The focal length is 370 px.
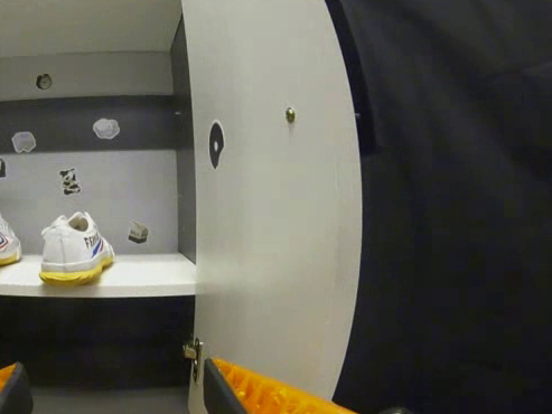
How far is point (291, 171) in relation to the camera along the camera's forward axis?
0.665 feet

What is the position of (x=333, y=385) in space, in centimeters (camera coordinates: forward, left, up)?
(16.5, -4.0, -10.0)

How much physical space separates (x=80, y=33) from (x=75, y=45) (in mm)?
52

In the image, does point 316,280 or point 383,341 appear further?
point 383,341

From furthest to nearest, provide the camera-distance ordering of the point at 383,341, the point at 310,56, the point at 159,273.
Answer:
the point at 383,341 > the point at 159,273 > the point at 310,56

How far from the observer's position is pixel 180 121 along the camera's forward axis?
0.574 m

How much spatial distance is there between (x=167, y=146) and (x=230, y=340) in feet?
1.536

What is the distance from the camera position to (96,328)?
573 mm

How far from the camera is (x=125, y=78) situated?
0.605 metres

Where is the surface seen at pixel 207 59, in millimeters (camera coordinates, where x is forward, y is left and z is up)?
(330, 57, 166)

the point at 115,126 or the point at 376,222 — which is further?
the point at 376,222

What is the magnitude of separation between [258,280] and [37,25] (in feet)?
1.849

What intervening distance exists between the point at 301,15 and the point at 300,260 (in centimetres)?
14.5

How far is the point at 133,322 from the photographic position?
1.979 feet

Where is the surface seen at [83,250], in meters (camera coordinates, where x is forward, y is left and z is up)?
(0.340, 0.202, -0.055)

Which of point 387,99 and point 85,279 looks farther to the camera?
point 387,99

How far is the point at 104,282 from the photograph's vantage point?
1.244ft

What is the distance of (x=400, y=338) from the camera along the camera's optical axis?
2.977 ft

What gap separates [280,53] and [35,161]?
1.814ft

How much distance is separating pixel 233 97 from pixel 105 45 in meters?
0.458

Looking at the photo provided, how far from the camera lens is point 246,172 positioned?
0.863ft

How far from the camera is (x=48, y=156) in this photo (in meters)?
0.547

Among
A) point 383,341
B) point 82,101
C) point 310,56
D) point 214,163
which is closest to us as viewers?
point 310,56
